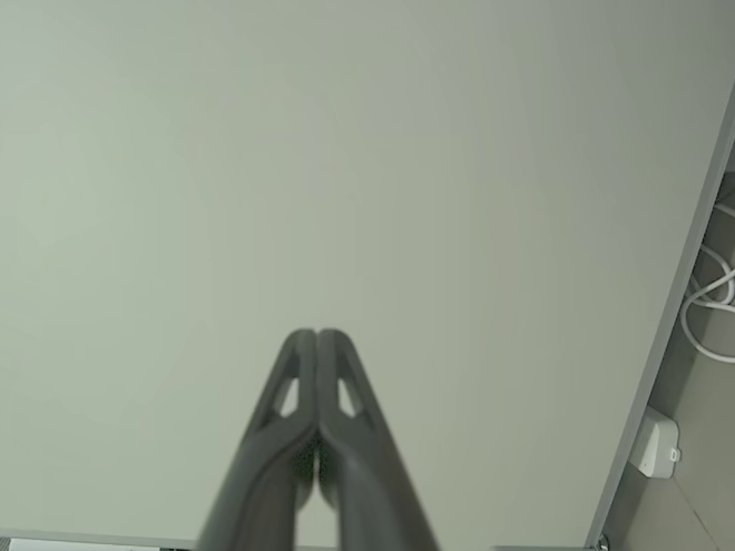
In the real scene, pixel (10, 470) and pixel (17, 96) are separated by 60.9 centimetres, point to point.
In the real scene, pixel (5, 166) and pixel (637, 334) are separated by 86.1 centimetres, point to point.
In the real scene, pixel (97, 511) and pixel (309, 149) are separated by 71.9 centimetres, point to point.
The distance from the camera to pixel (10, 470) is 83.1 centimetres.
